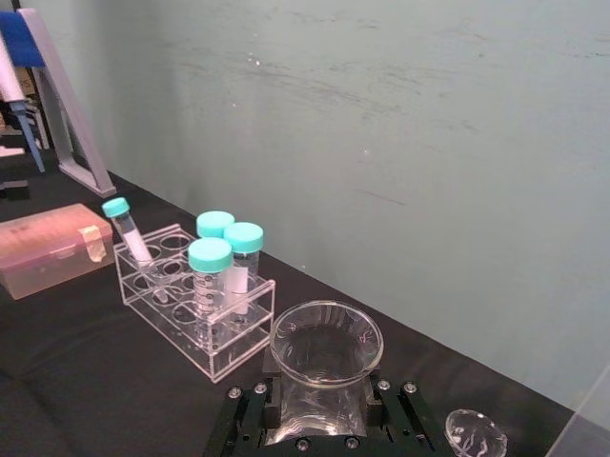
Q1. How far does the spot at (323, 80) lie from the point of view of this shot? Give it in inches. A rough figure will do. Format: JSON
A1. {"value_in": 31}

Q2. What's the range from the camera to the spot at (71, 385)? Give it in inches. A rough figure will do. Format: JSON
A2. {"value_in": 12}

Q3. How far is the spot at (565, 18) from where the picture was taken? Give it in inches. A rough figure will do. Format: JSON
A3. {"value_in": 20}

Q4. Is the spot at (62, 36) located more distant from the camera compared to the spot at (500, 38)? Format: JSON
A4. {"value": true}

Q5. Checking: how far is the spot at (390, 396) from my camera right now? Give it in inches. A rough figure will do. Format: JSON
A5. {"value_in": 5}

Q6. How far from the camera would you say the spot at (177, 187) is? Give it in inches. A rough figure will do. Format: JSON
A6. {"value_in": 51}

